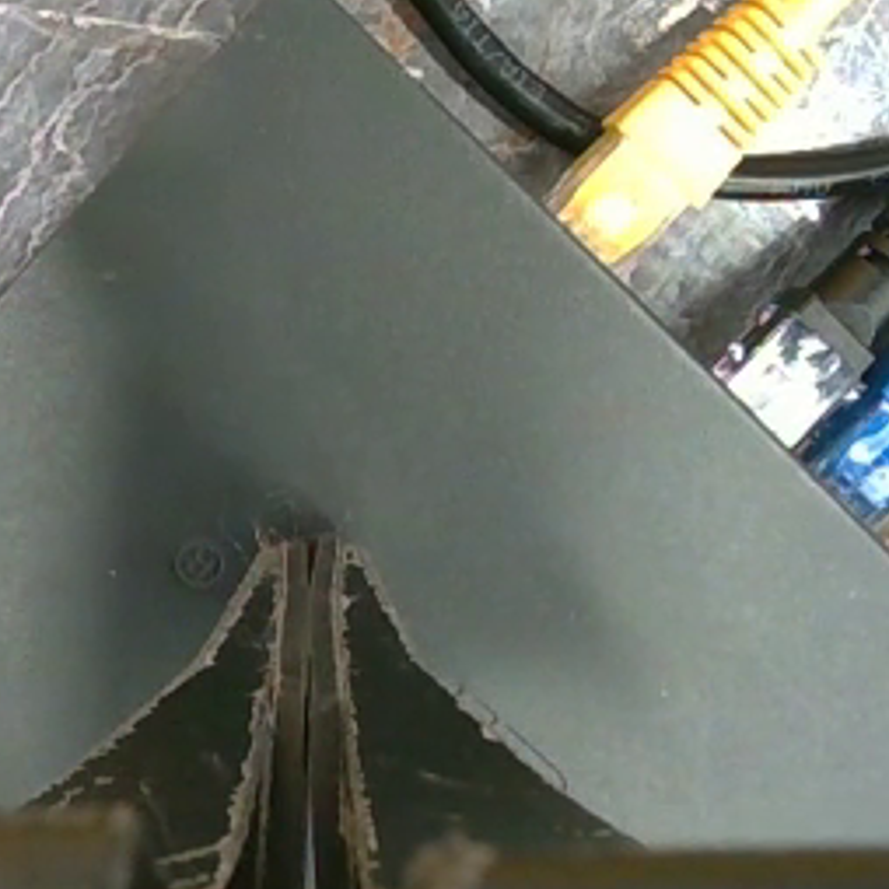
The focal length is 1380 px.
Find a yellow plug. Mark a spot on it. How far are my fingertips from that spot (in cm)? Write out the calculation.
Where the fingertips would meet: pixel (312, 579), depth ≈ 14.9 cm
Yellow plug: pixel (677, 138), depth ≈ 15.0 cm
Ahead = object depth - fingertip depth = 15.0 - 14.9 = 0.1 cm
Right of the fingertips ≈ 4.0 cm
Down from the fingertips ≈ -4.8 cm
Total distance = √(ahead² + right² + down²) = √(0.1² + 4.0² + (-4.8)²) = 6.2 cm
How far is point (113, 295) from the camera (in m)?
0.14
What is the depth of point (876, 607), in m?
0.15
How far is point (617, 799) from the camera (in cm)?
15.9
